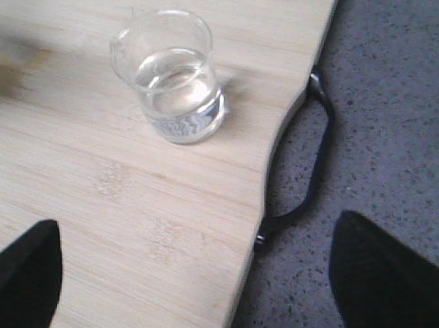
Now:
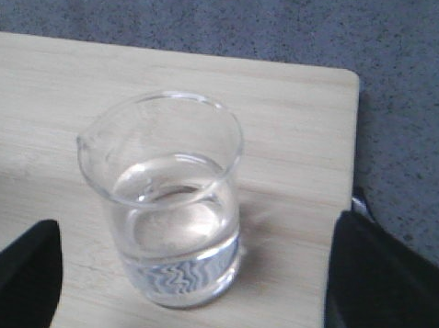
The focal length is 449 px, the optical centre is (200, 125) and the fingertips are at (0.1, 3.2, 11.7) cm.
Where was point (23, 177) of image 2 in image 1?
[81, 56]
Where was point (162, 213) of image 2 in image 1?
[167, 92]
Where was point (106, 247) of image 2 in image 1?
[138, 106]
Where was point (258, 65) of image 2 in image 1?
out of view
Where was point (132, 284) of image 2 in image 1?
[153, 129]
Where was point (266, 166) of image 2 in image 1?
[251, 50]
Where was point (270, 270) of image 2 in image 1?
[242, 123]
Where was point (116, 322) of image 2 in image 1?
[144, 150]
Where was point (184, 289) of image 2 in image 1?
[185, 133]
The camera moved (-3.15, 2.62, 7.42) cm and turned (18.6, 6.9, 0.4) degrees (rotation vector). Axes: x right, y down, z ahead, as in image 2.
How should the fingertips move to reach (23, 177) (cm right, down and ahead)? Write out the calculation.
In image 1: (81, 56)
Lens distortion: small
Corrected for the turn = (81, 56) rotated by (-18.6, -6.9, -0.4) degrees = (20, 205)
Shift in y = 205 - 177 = 28 px
Pixels from centre = 205 - 125 = 80 px
Depth = (focal length · move down - pixels from centre · move ahead) / shift = (449 · 2.62 - 80 · 7.42) / 28 = (1176.38 - 593.6) / 28 = 582.78 / 28 = 20.8 cm
Right of the camera = (x - centre x) · depth / focal length = (23 - 200) · 20.8 / 449 = -8.2 cm
Down from the camera = (y - centre y) · depth / focal length = (177 - 125) · 20.8 / 449 = 2.4 cm
From the fingertips = (right, down, depth) - fingertips = (-8.2, 2.4, 20.8) - (0.1, 3.2, 11.7) = (-8.3, -0.8, 9.1) cm
Between the fingers? no
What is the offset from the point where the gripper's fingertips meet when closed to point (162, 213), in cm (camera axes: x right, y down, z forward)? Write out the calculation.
In image 1: (167, 92)
Lens distortion: small
Corrected for the turn = (167, 92) rotated by (-18.6, -6.9, -0.4) degrees = (110, 242)
Shift in x = 110 - 162 = -52 px
Pixels from centre = 110 - 200 = -90 px
Depth = (focal length · move right - pixels from centre · move ahead) / shift = (449 · (-3.15) - (-90) · 7.42) / (-52) = (-1414.35 - (-667.8)) / (-52) = -746.55 / (-52) = 14.4 cm
Right of the camera = (x - centre x) · depth / focal length = (162 - 200) · 14.4 / 449 = -1.2 cm
Down from the camera = (y - centre y) · depth / focal length = (213 - 125) · 14.4 / 449 = 2.8 cm
From the fingertips = (right, down, depth) - fingertips = (-1.2, 2.8, 14.4) - (0.1, 3.2, 11.7) = (-1.3, -0.4, 2.7) cm
Between the fingers? no
